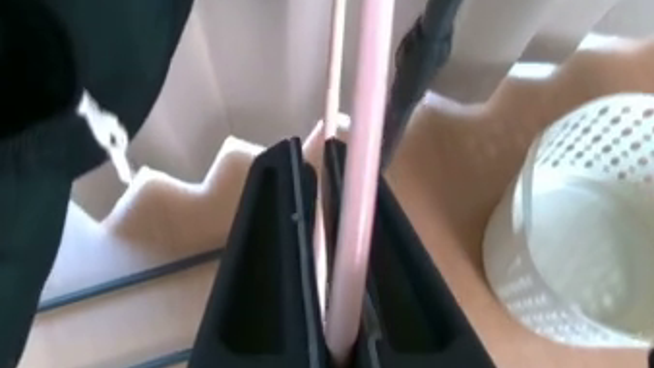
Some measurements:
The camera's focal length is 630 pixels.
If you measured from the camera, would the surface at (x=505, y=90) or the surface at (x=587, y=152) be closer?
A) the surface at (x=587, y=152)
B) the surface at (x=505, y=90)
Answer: A
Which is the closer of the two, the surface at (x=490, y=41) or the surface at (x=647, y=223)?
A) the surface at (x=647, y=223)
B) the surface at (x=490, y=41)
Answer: B
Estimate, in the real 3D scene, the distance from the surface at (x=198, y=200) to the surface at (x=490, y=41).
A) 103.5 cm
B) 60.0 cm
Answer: B
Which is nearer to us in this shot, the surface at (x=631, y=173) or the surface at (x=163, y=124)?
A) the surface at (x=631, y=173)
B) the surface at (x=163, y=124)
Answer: B
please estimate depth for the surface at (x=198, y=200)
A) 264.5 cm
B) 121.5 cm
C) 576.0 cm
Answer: B
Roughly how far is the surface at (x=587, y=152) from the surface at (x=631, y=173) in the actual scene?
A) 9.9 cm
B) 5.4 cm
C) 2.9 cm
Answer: A
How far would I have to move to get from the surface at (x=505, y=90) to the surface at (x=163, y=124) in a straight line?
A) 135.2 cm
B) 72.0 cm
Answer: B
